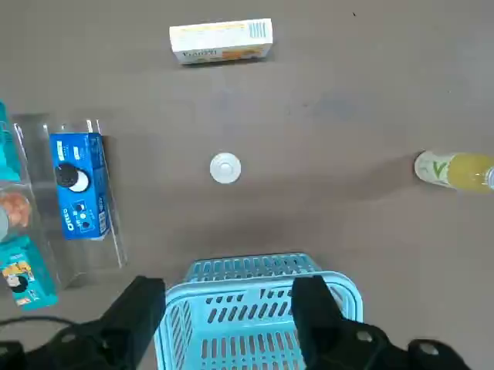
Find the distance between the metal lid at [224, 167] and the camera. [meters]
0.575 m.

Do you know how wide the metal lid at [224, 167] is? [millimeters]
61 mm.

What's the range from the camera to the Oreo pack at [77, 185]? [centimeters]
48.3 cm.

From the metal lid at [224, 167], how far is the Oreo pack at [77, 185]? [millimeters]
252 mm.

